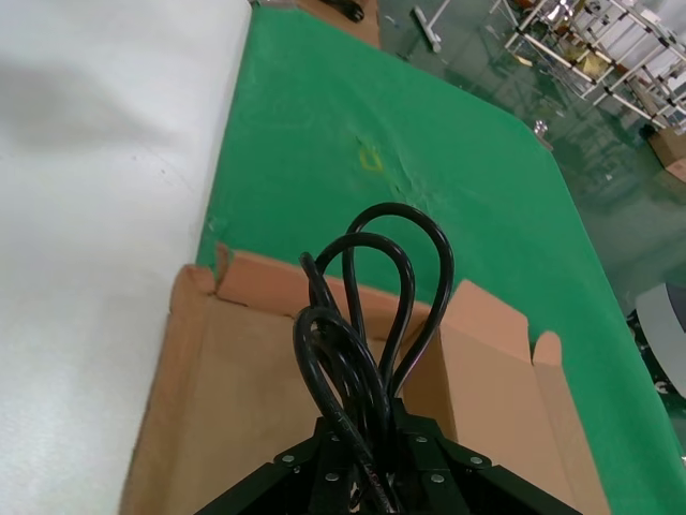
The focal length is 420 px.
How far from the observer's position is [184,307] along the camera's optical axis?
0.914 ft

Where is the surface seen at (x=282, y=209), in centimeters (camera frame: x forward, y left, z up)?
(41.2, 6.1, 4.9)

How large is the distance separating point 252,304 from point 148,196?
0.430ft

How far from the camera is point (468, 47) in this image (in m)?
3.397

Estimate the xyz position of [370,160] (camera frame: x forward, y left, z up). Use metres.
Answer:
(0.519, -0.031, 0.123)

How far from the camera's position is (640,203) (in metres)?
3.268

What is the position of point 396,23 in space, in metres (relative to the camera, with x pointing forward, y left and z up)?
(3.067, -0.373, 1.742)

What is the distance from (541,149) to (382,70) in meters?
0.351

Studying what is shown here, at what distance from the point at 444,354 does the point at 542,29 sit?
15.417 feet

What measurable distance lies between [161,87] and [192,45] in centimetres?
9.6

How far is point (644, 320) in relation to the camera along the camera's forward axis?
6.126 ft

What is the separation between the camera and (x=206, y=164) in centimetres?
40.3

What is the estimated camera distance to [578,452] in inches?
16.58

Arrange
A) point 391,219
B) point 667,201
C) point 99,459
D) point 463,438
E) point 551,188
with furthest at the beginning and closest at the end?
point 667,201
point 551,188
point 391,219
point 463,438
point 99,459

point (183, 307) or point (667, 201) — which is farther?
point (667, 201)

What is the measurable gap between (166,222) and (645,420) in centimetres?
57.1

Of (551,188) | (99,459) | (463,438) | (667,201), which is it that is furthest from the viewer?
(667,201)

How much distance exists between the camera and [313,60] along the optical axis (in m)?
0.585

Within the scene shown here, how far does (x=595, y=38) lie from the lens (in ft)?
12.385

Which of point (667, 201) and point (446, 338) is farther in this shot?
point (667, 201)

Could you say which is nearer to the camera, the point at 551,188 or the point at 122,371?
the point at 122,371

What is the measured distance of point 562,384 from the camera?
0.466m

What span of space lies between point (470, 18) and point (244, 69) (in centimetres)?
403.4
